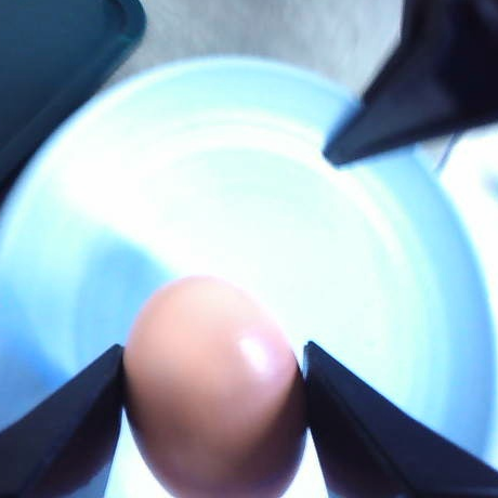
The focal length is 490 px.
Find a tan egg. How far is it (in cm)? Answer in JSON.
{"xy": [215, 387], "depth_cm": 9.3}
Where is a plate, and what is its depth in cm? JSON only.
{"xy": [189, 170], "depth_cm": 20.2}
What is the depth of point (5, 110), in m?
0.266
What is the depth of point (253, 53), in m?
0.336
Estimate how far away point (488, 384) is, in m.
0.200
